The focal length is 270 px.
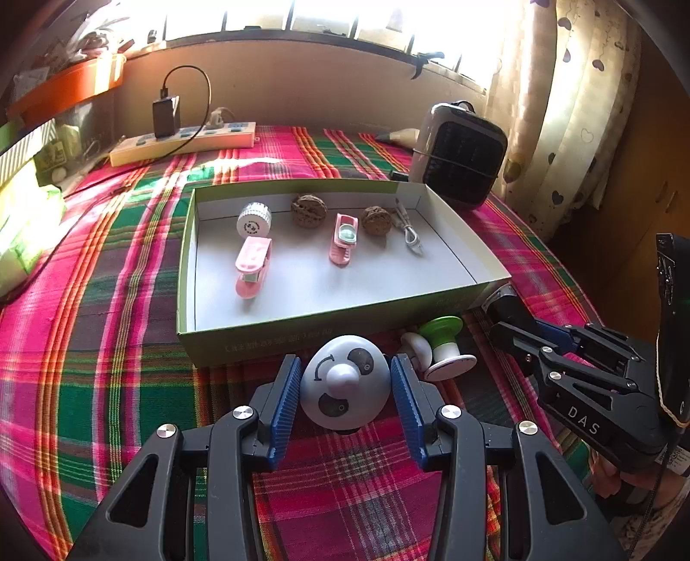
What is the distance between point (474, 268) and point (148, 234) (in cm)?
30.6

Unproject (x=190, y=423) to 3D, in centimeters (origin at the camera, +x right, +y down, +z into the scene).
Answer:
(-8.2, 6.9, 11.1)

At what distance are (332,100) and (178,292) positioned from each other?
558 millimetres

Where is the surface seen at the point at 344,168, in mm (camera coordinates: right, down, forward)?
(0, -170, 336)

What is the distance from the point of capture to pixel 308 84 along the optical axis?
1.430ft

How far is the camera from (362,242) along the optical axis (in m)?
0.232

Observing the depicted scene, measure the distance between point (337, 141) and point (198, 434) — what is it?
48.4 centimetres

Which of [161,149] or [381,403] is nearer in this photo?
[381,403]

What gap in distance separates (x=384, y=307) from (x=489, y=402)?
0.342ft

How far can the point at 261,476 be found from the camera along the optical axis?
0.340ft

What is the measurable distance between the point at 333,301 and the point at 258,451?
0.125 meters

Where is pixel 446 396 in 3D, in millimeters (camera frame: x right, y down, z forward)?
(65, 66, 153)

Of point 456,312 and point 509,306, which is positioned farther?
point 456,312

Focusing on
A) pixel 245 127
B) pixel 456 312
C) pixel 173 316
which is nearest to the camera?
pixel 173 316

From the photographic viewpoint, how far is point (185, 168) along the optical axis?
0.907 feet

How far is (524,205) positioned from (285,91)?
0.821m

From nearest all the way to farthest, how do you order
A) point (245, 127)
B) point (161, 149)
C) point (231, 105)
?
point (161, 149) → point (245, 127) → point (231, 105)

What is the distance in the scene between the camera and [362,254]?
0.221 m

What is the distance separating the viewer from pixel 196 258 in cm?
17.9

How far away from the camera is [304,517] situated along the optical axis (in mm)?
94

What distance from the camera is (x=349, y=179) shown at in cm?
23.7

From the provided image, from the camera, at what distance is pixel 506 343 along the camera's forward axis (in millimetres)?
153

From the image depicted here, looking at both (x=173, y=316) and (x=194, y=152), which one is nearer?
(x=173, y=316)
